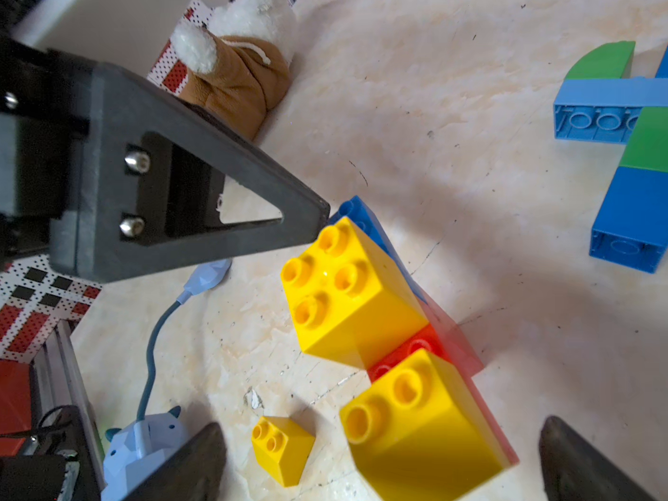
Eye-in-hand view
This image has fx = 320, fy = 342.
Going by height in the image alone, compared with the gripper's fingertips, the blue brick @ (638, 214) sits higher.
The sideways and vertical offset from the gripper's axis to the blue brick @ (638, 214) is 0.130 metres to the right and 0.037 metres up.
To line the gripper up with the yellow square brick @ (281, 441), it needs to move 0.063 metres to the left.
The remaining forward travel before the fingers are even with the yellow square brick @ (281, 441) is 0.076 metres.
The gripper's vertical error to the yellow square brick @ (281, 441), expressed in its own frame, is 0.105 metres down.
